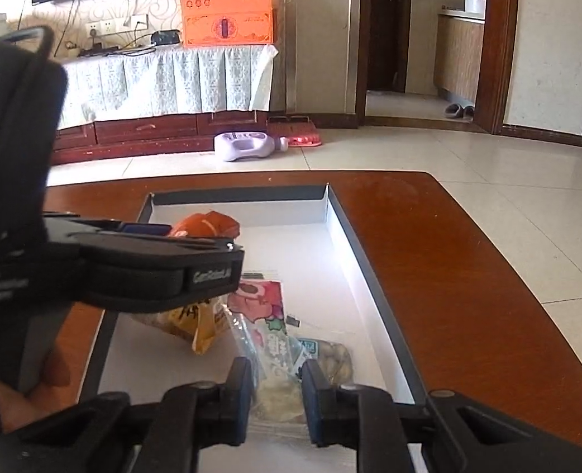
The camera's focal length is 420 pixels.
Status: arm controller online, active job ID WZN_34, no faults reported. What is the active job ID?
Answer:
WZN_34
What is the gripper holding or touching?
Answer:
The gripper's fingers appear to be at a clear plastic packet in the box, but it isn't clear whether they are gripping it.
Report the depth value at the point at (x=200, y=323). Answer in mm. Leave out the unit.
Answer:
236
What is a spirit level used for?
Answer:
A spirit level is used to check whether a surface is level or plumb.
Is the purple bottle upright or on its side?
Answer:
The purple bottle is lying on its side on the floor.
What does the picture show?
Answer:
A black gripper is over a white box of small packets on a brown wooden table, with a tiled room behind.
